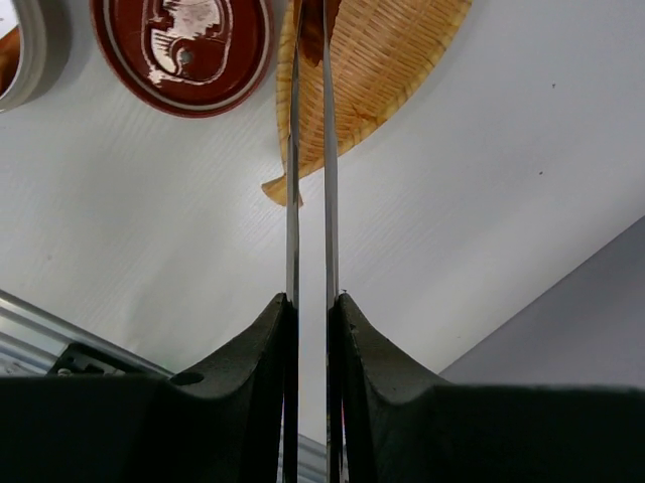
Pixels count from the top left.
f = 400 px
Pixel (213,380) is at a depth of 7.2 cm.
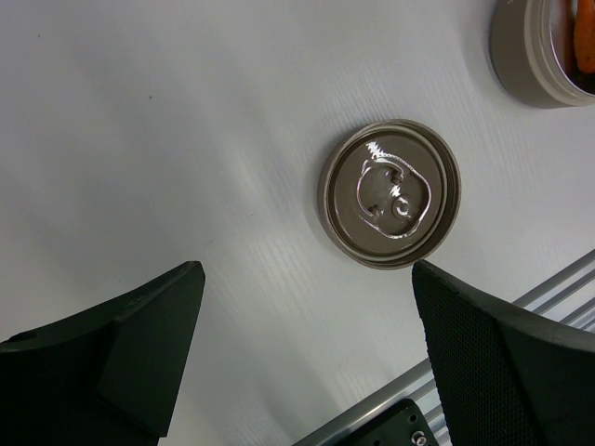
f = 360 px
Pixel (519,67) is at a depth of 27.0 cm.
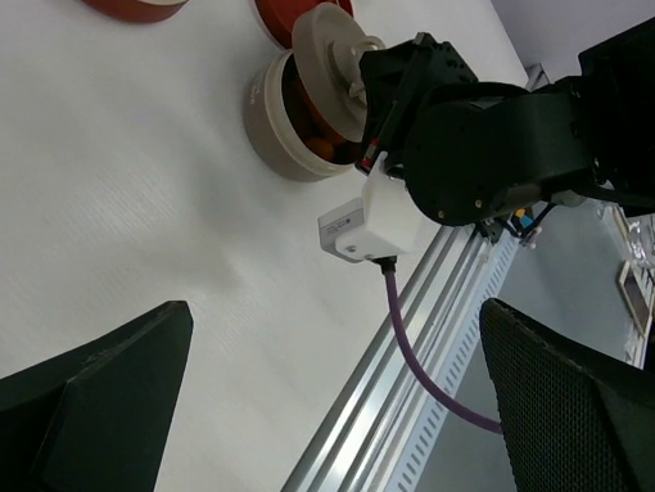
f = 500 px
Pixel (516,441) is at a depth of 11.9 cm.
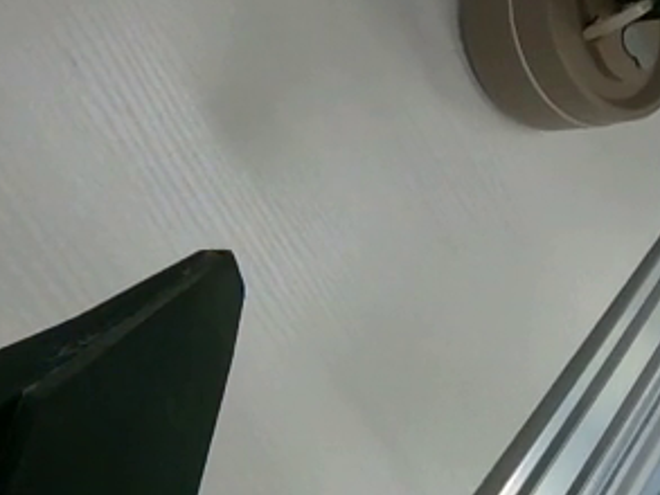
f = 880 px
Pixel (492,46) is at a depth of 42.4 cm.
